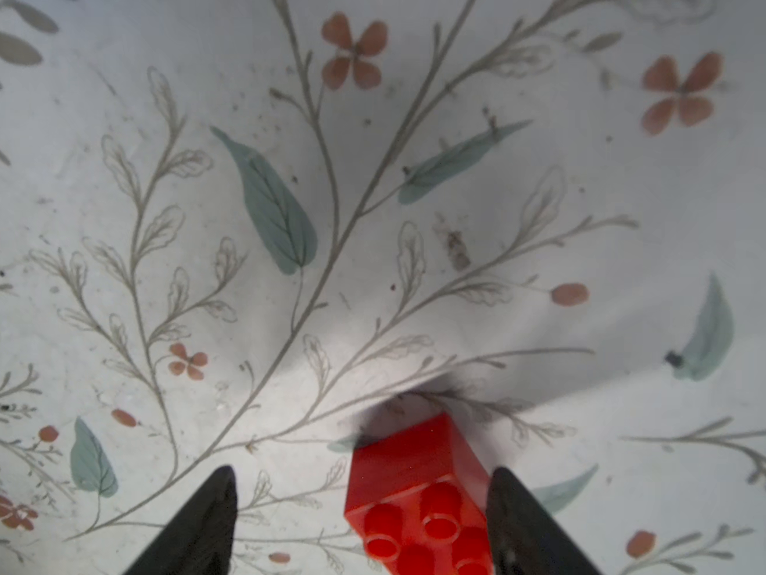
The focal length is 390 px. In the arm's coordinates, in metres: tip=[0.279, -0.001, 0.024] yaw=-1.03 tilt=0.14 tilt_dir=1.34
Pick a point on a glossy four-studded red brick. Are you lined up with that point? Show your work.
Glossy four-studded red brick: pixel (419, 503)
Spot straight below the gripper: (371, 460)
Error right in the picture ≈ 0.013 m
Error up in the picture ≈ -0.002 m
Picture right, in the arm's axes = (cos(yaw), sin(yaw)) = (cos(-1.03), sin(-1.03)) = (0.515, -0.857)
Picture up, in the arm's axes = (-sin(yaw), cos(yaw)) = (0.857, 0.515)
Move = error right · picture right + error up · picture up = 0.013 · (0.515, -0.857) + (-0.002) · (0.857, 0.515) = (0.005, -0.012) m
New position = tip + move = (0.279, -0.001) + (0.005, -0.012) = (0.284, -0.013) m
Length of the move = √(0.005² + (-0.012)²) = 0.013 m
Lined up (within 0.02 m)? 0.013 < 0.02, so yes
